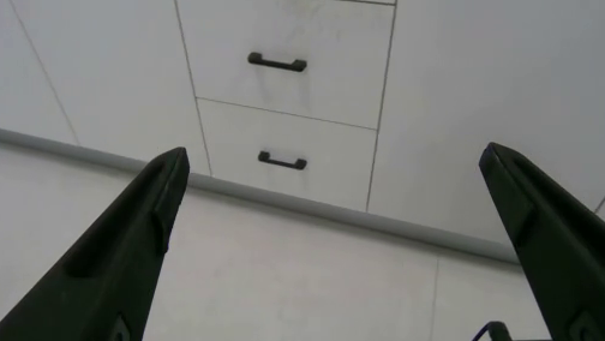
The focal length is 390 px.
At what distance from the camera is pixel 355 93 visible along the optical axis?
0.67m

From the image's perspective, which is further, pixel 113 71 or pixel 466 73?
pixel 113 71

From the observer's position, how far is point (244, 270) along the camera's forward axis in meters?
0.84

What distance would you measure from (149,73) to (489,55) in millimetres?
622

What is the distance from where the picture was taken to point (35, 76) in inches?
36.03

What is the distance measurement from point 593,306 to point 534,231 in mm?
26

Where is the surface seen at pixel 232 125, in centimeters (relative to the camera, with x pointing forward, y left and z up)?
(80.4, 14.2, 9.1)

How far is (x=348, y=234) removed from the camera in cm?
90.7

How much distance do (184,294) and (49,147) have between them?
2.134 feet

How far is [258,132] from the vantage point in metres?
0.79

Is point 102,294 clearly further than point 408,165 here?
No

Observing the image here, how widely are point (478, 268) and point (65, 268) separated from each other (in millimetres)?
894

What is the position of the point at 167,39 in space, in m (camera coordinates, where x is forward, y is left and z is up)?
(0.731, 0.248, 0.241)

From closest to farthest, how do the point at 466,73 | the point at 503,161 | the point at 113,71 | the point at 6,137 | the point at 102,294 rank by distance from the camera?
the point at 102,294 → the point at 503,161 → the point at 466,73 → the point at 113,71 → the point at 6,137

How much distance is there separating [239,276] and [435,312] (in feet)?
1.34

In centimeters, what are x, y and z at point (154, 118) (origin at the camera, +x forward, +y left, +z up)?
(86.7, 32.4, 11.4)

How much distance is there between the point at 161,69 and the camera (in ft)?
2.55

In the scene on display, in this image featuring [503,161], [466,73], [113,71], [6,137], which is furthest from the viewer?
[6,137]

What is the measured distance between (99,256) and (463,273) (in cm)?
86.3

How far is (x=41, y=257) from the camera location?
87.0 cm

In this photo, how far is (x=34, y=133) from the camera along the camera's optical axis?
105.6cm

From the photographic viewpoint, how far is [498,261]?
0.85 m
